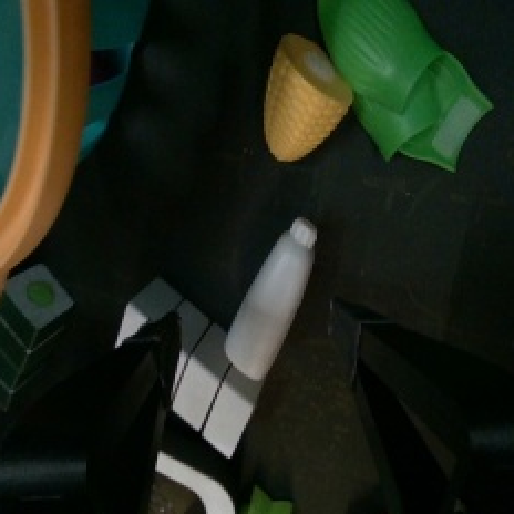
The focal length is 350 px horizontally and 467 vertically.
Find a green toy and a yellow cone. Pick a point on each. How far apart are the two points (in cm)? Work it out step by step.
Green toy: at (404, 76), depth ≈ 14.9 cm
Yellow cone: at (302, 98), depth ≈ 15.0 cm
Difference across the image ≈ 4.5 cm
Depth difference = 15.0 − 14.9 = 0.1 cm
Total distance = √(difference across the image² + depth difference²) = √(4.5² + 0.1²) = 4.5 cm
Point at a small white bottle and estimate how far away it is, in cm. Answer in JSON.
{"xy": [271, 297], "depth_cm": 17.6}
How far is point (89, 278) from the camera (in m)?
0.271
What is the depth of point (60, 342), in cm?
30.1
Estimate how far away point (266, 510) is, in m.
0.264
